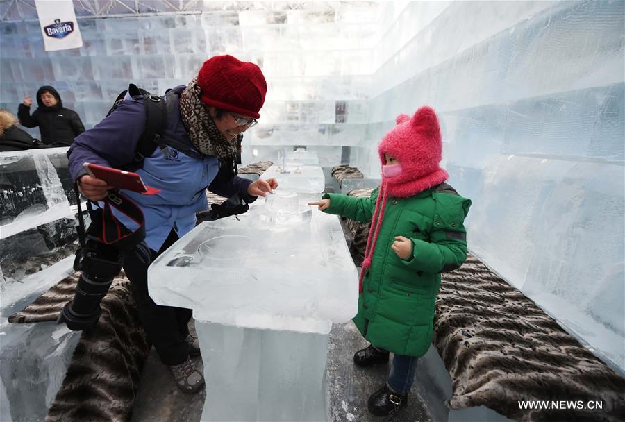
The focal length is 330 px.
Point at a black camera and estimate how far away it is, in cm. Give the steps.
Location: (91, 284)
Edges: (73, 330), (105, 244)
Size in pixels = sqrt((105 - 73)**2 + (330 - 244)**2) = 92 px
True size ~ 29.7 cm
Distance from the camera = focal length * true size / size in pixels = 330 * 29.7 / 92 = 106.5 cm
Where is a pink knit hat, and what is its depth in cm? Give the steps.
Location: (414, 153)
Edges: (410, 196), (419, 108)
Size in pixels = sqrt((419 - 410)**2 + (196 - 108)**2) = 88 px
True size ~ 27.8 cm
Distance from the camera = focal length * true size / size in pixels = 330 * 27.8 / 88 = 104.2 cm
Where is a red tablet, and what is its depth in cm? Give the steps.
Location: (117, 178)
Edges: (82, 164), (151, 189)
Size in pixels = sqrt((151 - 82)**2 + (189 - 164)**2) = 73 px
True size ~ 17.9 cm
Distance from the camera = focal length * true size / size in pixels = 330 * 17.9 / 73 = 80.9 cm
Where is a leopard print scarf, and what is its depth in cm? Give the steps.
Location: (203, 125)
Edges: (183, 91), (222, 158)
Size in pixels = sqrt((222 - 183)**2 + (158 - 91)**2) = 78 px
True size ~ 24.8 cm
Distance from the camera = focal length * true size / size in pixels = 330 * 24.8 / 78 = 104.9 cm
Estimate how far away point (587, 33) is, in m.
1.167
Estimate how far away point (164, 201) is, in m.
1.100
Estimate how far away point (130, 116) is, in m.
0.986
